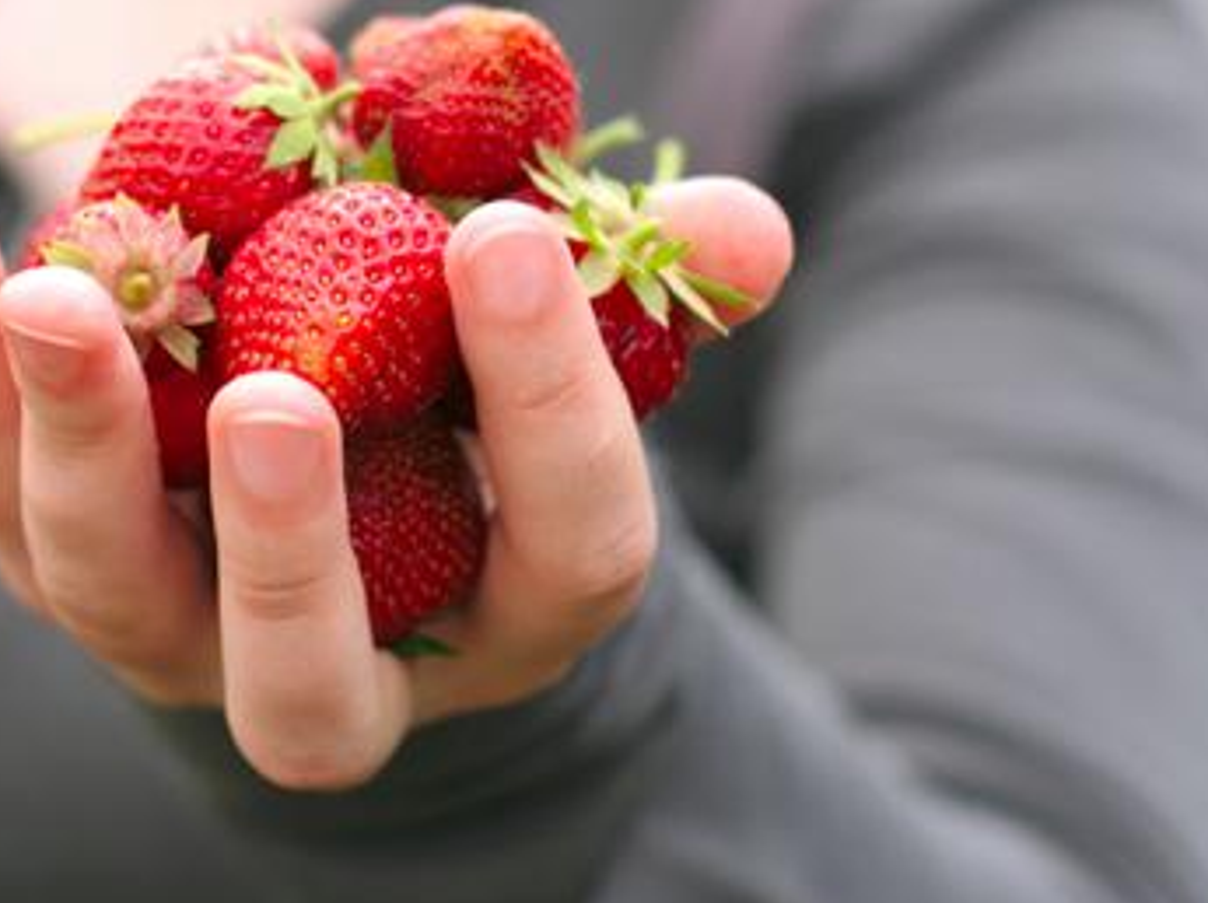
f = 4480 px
Could you estimate how far the green calyx at (632, 239) is from the camera? Tell me briefly.
The depth is 19.2 in.

Estimate the depth separation of the spot at pixel (859, 624) relative to the strawberry at (148, 309). Tell me briefly.
About 4.5 in further away.

The strawberry at (148, 309) and the green calyx at (632, 239): distance? Tell me briefly.
It comes to 2.1 in.

Where along the depth axis is the spot at pixel (1122, 15), counting from the camera? Tell me briefly.
Its depth is about 26.2 in.

Please determine whether the spot at pixel (786, 1) is closer to the camera than the spot at pixel (103, 232).
No

Kindly provide the distance between the spot at pixel (859, 624) and the spot at pixel (1122, 15). Tell me briefly.
That's roughly 4.8 in.

How far is the spot at pixel (786, 1) to the spot at pixel (103, 232)? Tell me briefly.
~7.8 in

